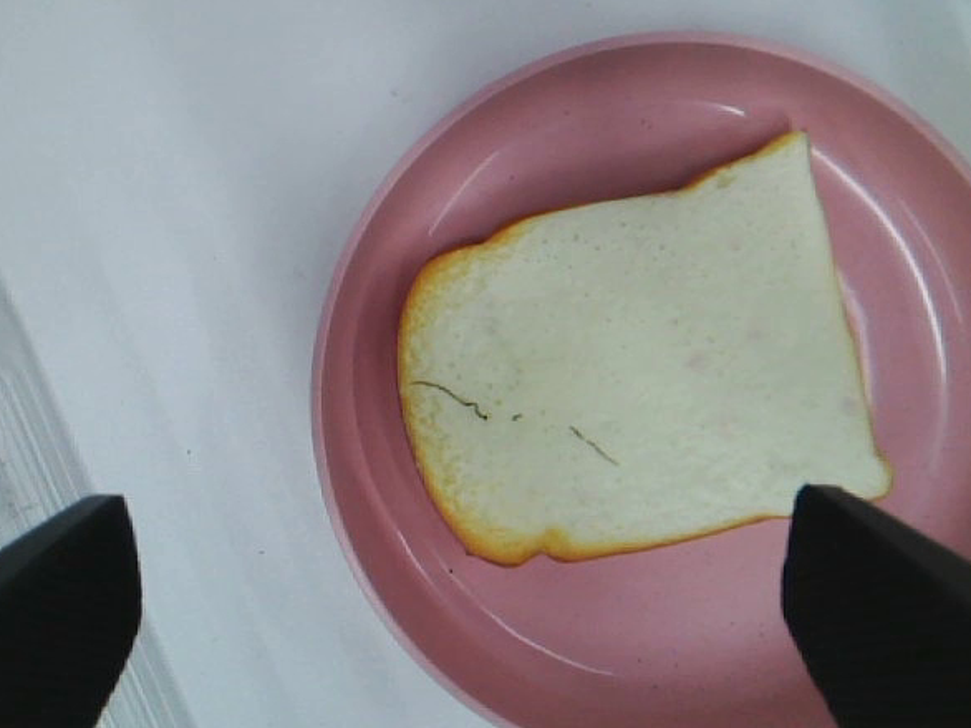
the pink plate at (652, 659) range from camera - 0.258 m
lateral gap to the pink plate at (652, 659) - right 0.061 m
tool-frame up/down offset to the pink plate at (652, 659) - down 0.114 m
